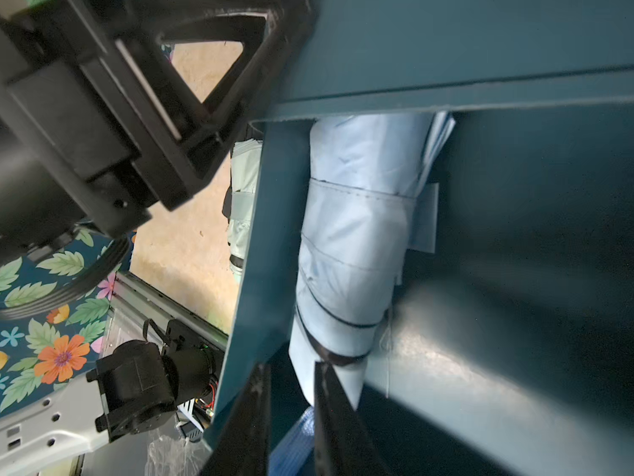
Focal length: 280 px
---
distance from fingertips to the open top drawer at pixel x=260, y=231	62 millimeters
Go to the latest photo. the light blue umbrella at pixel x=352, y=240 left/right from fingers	right by 28 millimeters
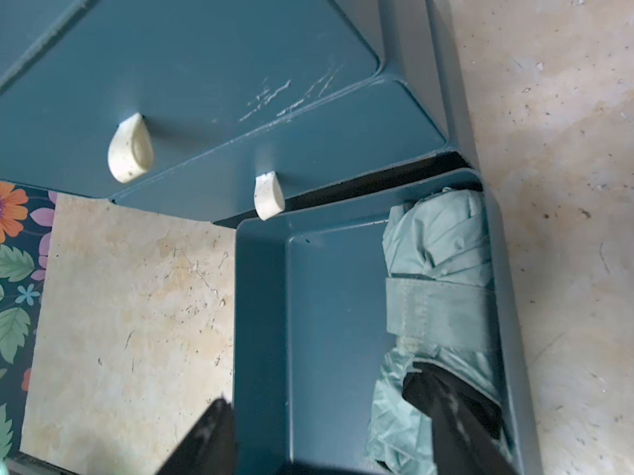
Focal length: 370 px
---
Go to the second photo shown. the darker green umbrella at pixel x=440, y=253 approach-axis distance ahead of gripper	104 millimeters
